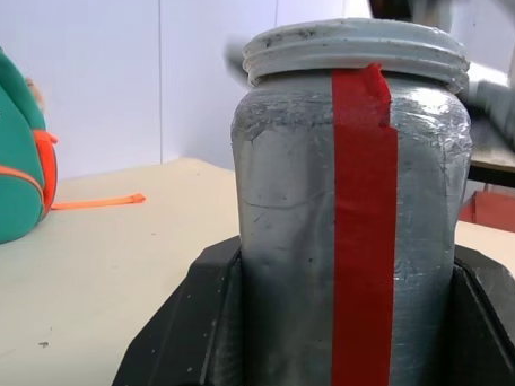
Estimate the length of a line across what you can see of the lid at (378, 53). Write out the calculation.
True size ≈ 3.8 cm
Endpoints: (244, 49), (464, 56)
Size in pixels = √((464 − 244)² + (56 − 49)²) = 220 px
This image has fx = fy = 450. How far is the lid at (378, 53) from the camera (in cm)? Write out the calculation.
Distance = focal length × true size / size in pixels = 450 × 3.8 / 220 = 7.8 cm
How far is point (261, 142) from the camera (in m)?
0.074
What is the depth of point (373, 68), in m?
0.070
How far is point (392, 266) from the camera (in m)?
0.070
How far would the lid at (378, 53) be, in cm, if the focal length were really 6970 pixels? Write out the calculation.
Distance = focal length × true size / size in pixels = 6970 × 3.8 / 220 = 120.4 cm
